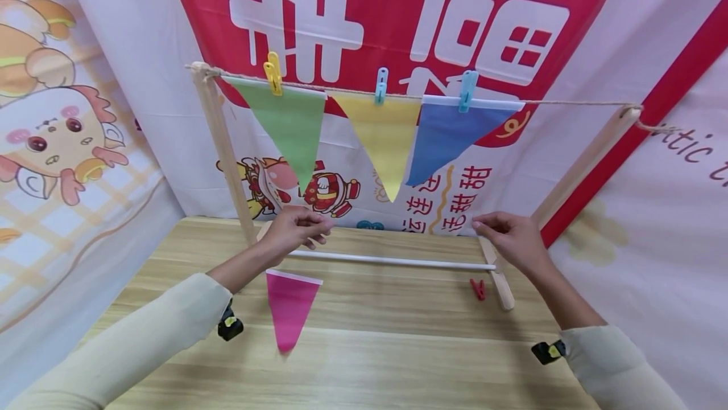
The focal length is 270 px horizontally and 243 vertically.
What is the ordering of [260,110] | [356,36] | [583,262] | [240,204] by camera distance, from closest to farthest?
[260,110] → [356,36] → [240,204] → [583,262]

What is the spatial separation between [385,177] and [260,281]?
40.5 centimetres

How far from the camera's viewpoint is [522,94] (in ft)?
1.60

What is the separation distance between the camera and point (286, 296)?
1.956 ft

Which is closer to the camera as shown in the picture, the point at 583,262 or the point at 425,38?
the point at 425,38

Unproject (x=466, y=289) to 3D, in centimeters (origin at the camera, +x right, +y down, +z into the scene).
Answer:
(22.7, 22.2, 64.3)

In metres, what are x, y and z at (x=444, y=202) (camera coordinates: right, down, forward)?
(0.186, -0.005, 0.679)

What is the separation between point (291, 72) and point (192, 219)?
506 mm

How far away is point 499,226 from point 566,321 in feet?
0.62

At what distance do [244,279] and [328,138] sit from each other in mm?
351

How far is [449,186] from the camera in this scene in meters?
0.65

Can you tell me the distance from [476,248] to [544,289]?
35.6cm

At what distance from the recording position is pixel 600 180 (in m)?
0.61

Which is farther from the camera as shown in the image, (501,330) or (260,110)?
(501,330)

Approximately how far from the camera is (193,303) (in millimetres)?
350

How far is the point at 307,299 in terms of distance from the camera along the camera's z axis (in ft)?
1.96

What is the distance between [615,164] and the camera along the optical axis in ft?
1.86

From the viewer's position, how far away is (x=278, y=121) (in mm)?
411

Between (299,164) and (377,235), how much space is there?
0.38 metres

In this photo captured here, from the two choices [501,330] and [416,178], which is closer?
[416,178]

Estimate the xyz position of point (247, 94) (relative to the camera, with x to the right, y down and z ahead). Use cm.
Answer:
(-17.1, -17.1, 38.0)

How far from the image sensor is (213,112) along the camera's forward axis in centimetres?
39.4

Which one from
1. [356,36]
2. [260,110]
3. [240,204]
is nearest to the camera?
[260,110]
